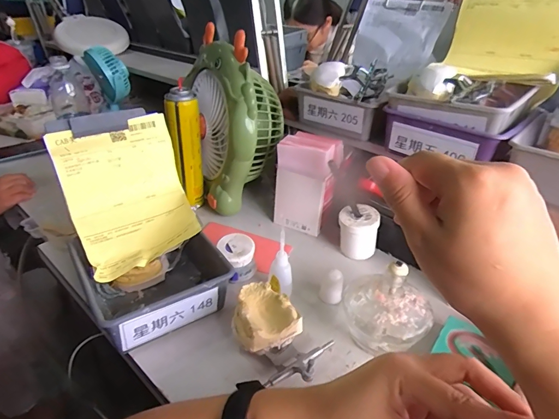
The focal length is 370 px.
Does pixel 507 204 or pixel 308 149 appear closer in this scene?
pixel 507 204

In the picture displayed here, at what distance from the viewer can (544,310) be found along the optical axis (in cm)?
18.1

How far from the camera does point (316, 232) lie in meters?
0.610

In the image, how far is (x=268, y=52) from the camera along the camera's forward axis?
74.4 cm

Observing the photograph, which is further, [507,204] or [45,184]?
[45,184]

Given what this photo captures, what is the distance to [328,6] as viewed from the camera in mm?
1609

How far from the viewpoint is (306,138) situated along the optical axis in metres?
0.587

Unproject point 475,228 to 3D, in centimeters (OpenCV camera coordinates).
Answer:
(9.6, 1.0, 18.9)

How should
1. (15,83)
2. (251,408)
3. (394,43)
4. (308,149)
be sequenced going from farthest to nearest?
(15,83), (394,43), (308,149), (251,408)

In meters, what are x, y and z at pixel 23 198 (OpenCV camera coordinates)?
(-0.468, -0.020, 0.645)

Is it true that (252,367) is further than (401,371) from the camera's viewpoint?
Yes

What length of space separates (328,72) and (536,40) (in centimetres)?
29.3

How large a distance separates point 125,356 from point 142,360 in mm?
21

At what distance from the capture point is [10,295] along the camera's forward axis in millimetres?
821

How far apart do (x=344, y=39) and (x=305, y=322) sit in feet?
2.785

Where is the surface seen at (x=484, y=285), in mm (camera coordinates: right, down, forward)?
(100, 37, 188)

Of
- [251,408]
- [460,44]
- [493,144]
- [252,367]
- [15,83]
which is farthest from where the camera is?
[15,83]

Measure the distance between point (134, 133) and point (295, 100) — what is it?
0.307 m

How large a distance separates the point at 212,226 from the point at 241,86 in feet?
0.755

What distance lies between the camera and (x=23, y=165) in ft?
2.611

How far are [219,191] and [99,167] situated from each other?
0.203m

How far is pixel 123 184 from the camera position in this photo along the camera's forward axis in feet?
1.616

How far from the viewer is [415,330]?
1.274 ft
